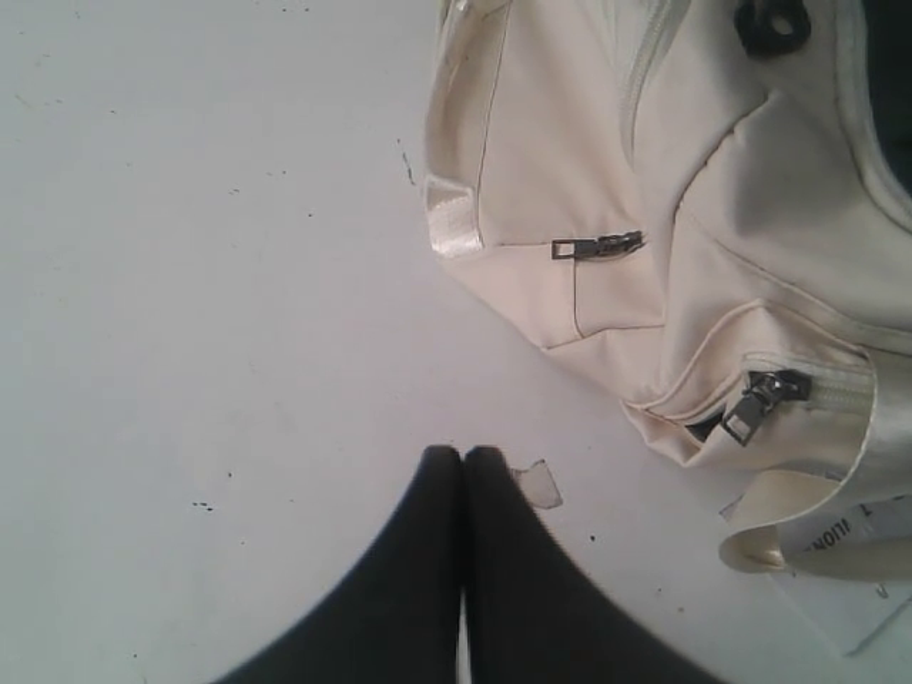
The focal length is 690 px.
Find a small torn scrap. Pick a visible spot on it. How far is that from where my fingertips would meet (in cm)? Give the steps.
Where the fingertips would meet: pixel (442, 512), depth ≈ 12.0 cm
Small torn scrap: pixel (539, 490), depth ≈ 25.9 cm
Forward = object depth - fingertip depth = 25.9 - 12.0 = 13.9 cm
Right of the fingertips ≈ 3.9 cm
Down from the fingertips ≈ 2.9 cm
Straight-line distance = √(forward² + right² + down²) = √(13.9² + 3.9² + 2.9²) = 14.7 cm
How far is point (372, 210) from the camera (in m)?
0.334
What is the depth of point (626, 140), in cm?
21.1
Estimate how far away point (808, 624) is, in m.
0.237
